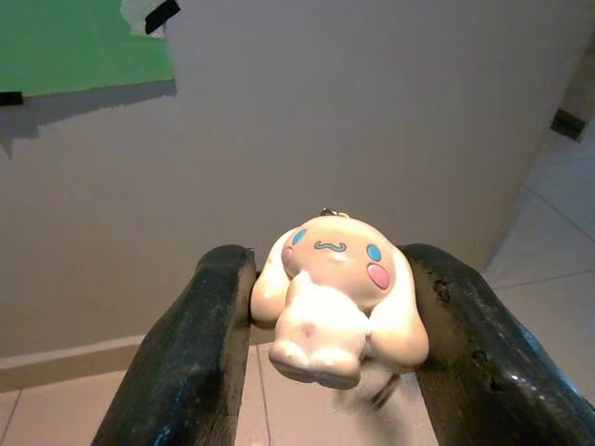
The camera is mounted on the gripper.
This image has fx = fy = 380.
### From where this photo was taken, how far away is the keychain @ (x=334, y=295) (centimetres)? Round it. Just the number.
8

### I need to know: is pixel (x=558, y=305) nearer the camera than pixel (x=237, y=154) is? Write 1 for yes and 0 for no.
0

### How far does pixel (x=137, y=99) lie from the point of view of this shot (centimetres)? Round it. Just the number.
54

